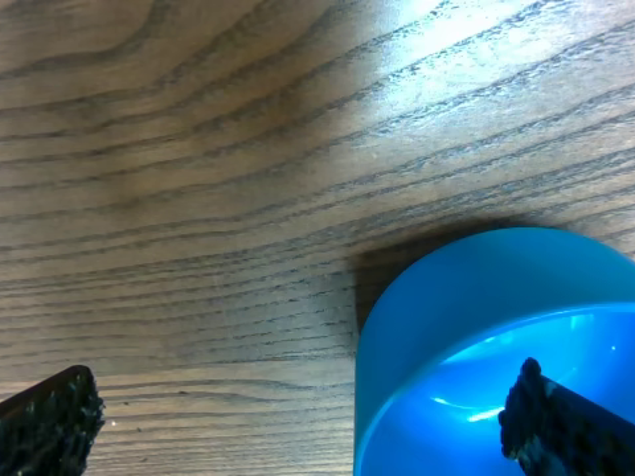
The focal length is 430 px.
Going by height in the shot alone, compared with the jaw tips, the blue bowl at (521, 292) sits higher.
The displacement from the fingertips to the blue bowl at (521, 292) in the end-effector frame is 0.040 m right, 0.029 m up and 0.004 m back.
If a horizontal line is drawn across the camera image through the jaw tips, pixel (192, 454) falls below it.
